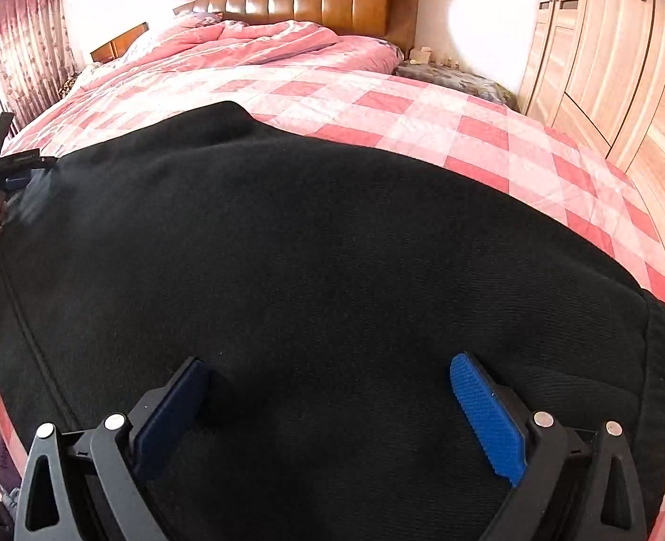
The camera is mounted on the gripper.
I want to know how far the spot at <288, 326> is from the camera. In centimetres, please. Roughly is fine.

That's 12 centimetres.

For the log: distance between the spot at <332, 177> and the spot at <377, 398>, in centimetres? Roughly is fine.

approx 12 centimetres

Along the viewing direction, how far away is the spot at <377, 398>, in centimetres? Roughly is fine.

Close to 11 centimetres.

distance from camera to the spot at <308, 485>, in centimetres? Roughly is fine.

9 centimetres, roughly.

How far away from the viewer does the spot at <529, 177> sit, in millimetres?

221 millimetres or so.

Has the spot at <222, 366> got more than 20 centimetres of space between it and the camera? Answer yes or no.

No.

